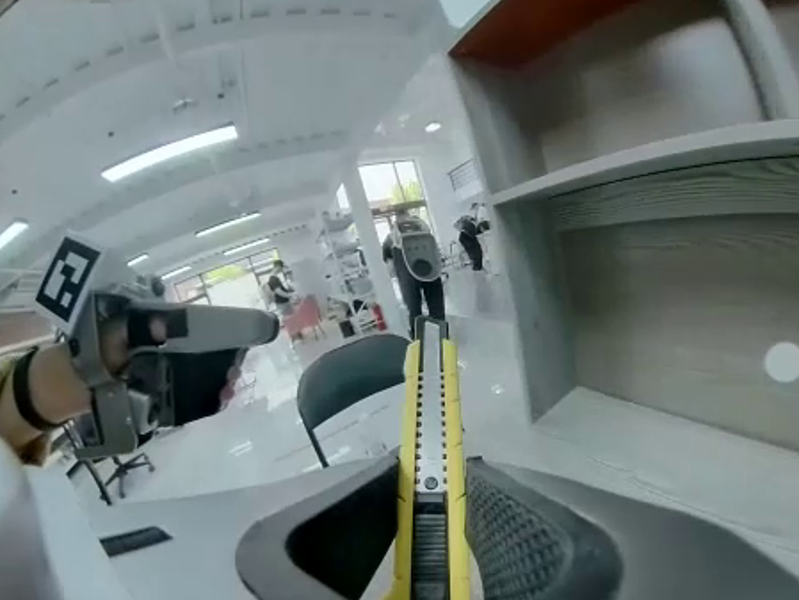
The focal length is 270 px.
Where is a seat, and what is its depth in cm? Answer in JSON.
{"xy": [353, 372], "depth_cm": 83.5}
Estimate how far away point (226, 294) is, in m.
4.178
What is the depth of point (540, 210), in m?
0.356
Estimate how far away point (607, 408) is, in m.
0.378
